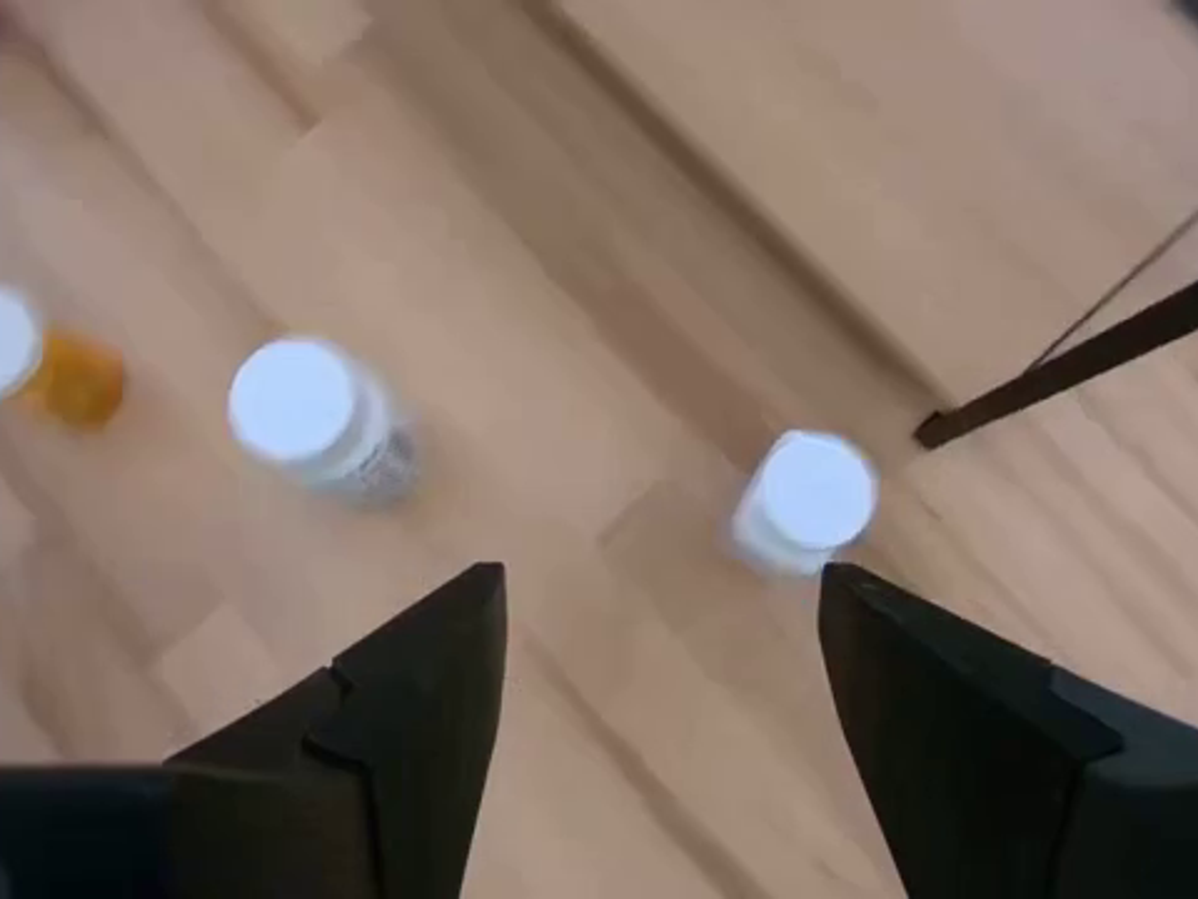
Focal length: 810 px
Q: What is the camera-relative position of the small white-capped bottle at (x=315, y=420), in inches, with the axes x right, y down, z forward?
A: (-3.7, -0.5, 10.7)
